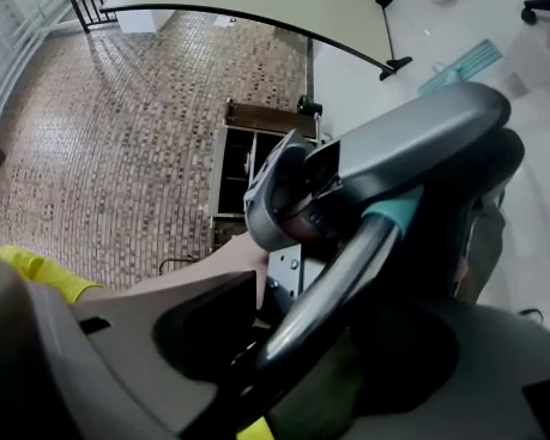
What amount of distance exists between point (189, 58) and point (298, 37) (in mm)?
1793

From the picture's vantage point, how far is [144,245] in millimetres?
1644

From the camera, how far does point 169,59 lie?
5.319ft

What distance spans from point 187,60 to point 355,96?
2.116m

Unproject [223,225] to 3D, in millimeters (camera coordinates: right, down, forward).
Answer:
(-396, 50, 1400)

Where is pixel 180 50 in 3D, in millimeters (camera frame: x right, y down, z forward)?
(-1342, -2101, 1646)

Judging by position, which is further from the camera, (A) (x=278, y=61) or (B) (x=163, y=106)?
(A) (x=278, y=61)

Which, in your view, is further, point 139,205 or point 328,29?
point 139,205

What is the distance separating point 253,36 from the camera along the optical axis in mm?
1877

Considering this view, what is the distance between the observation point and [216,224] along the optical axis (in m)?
1.388

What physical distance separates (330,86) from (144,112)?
212.0 cm

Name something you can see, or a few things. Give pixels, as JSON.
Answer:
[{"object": "shiny tube", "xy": [326, 291]}]

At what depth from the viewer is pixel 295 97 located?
2025 mm

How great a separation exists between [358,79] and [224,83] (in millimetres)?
1575

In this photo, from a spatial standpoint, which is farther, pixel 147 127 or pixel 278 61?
pixel 278 61

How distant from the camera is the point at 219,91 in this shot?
5.887ft

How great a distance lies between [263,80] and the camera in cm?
191.9

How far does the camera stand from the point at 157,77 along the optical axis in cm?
160.5
